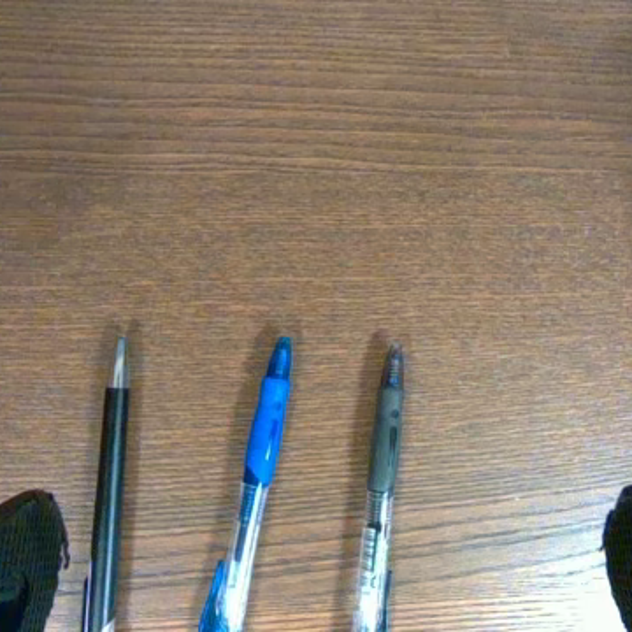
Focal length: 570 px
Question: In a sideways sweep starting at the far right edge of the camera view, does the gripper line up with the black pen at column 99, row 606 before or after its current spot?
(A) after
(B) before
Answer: A

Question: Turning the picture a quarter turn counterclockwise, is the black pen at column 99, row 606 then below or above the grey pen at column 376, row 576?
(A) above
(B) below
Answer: B

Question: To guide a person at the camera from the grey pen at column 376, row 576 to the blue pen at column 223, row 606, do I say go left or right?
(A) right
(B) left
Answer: B

